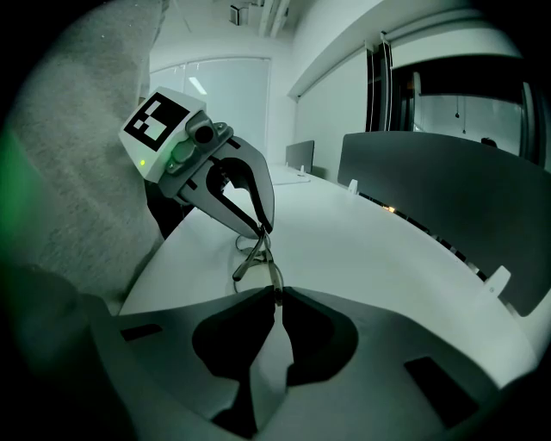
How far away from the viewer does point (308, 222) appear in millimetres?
281

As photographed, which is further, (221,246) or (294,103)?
(294,103)

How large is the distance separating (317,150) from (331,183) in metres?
0.72

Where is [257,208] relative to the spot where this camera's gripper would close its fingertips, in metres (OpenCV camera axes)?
(-0.014, -0.067, 0.031)

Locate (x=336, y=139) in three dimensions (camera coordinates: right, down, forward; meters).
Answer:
(0.477, -0.670, 0.907)

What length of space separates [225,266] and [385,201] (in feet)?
1.65

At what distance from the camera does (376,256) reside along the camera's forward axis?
0.608ft

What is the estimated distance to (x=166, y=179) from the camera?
11.6 cm

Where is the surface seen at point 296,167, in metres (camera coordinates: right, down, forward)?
(0.192, -0.542, 1.250)

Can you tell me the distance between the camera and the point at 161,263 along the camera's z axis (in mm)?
153

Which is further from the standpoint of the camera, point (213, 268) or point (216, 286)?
point (213, 268)

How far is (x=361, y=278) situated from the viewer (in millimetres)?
149

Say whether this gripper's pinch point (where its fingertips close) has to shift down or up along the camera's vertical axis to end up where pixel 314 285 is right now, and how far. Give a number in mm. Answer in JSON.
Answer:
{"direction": "down", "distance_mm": 23}

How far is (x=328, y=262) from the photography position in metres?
0.18

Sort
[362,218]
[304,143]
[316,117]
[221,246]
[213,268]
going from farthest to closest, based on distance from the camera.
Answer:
1. [316,117]
2. [304,143]
3. [362,218]
4. [221,246]
5. [213,268]

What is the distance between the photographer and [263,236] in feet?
0.46

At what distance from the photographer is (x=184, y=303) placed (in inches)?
4.35

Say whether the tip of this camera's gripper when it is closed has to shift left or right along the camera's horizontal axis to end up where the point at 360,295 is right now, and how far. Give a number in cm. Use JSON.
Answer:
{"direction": "right", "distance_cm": 10.5}

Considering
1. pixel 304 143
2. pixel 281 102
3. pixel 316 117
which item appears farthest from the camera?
pixel 281 102

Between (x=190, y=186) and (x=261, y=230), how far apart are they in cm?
9.4

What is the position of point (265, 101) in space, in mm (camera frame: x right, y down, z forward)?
(-168, -1708, 1463)

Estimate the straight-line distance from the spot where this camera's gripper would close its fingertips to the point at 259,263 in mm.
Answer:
69

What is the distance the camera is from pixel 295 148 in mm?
1227

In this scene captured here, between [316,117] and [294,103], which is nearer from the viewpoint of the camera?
[316,117]

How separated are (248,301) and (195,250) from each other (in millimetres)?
156

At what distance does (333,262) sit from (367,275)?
0.169 ft

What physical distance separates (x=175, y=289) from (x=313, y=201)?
39.3 cm
